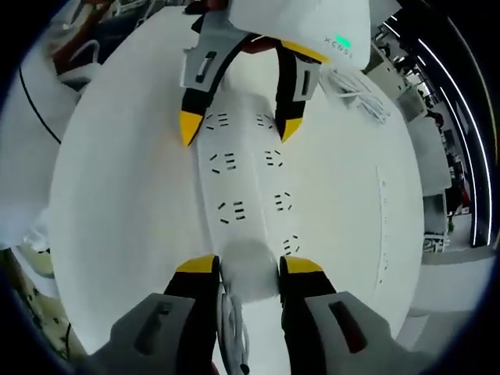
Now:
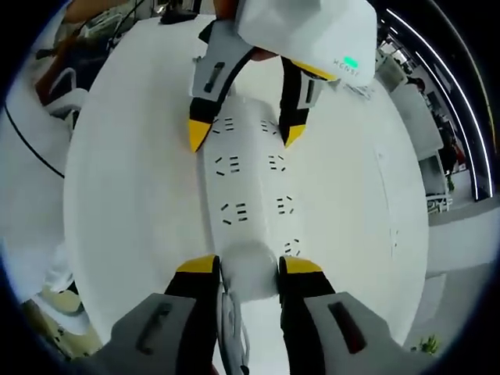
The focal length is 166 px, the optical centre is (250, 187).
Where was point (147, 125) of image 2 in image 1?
[142, 110]
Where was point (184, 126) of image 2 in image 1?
[176, 118]
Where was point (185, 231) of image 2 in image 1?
[153, 222]
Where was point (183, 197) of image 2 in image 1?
[158, 187]
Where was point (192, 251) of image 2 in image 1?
[156, 242]
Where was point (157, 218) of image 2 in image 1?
[130, 202]
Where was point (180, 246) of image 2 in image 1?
[145, 235]
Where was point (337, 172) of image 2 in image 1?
[331, 193]
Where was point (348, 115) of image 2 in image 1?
[357, 135]
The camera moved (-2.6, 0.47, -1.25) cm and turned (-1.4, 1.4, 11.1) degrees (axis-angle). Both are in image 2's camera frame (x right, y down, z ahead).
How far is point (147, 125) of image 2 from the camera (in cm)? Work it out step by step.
Match in image 1: (142, 110)
Lens distortion: too large to triangulate
Depth by eye ≈ 15.9 cm
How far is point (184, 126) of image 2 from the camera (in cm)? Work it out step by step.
Match in image 1: (176, 118)
Lens distortion: too large to triangulate
Depth by eye ≈ 17.4 cm
